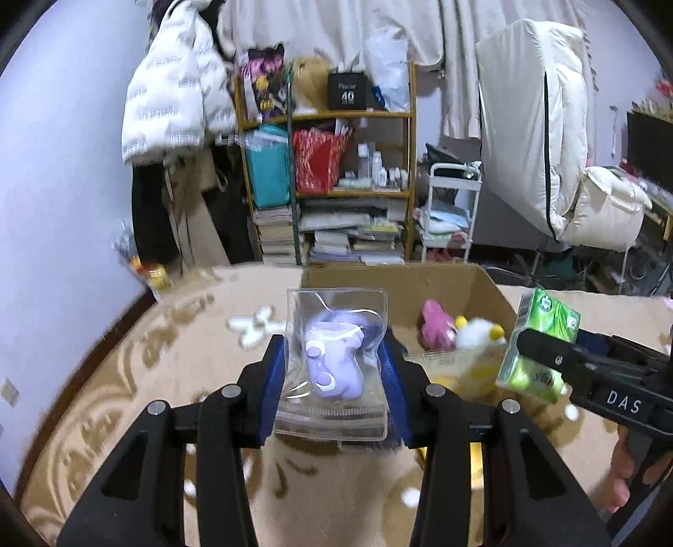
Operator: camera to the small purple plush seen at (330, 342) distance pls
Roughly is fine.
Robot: 12 centimetres.
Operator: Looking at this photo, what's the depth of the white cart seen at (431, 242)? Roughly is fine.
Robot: 91 centimetres.
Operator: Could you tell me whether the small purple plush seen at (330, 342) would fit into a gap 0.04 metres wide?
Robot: Yes.
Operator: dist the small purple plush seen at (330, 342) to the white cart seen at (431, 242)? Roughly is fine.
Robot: 88 centimetres.
